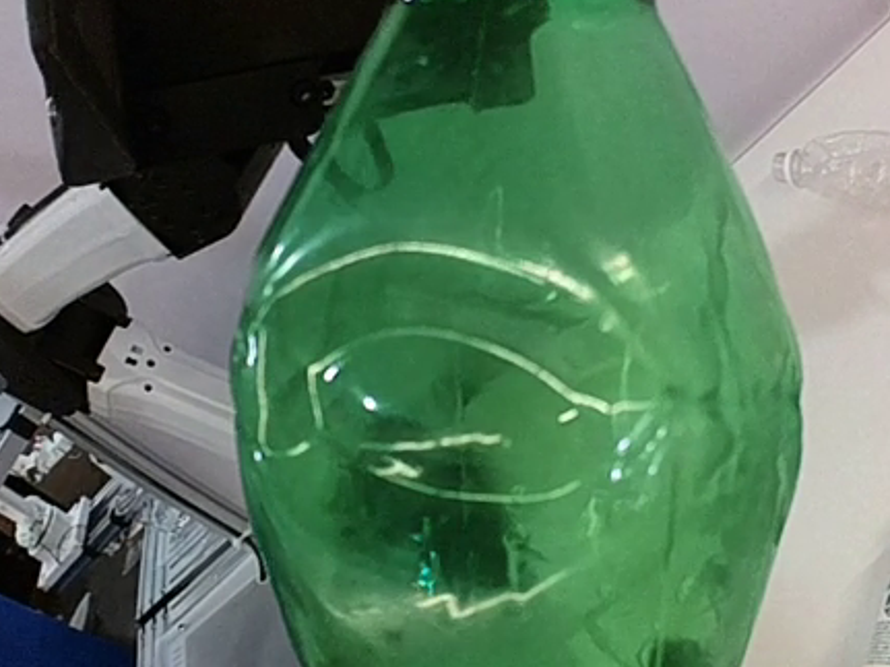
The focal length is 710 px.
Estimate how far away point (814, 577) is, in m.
0.383
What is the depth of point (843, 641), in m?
0.347
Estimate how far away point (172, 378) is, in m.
0.456
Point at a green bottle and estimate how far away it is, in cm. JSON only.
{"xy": [517, 370], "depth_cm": 4.7}
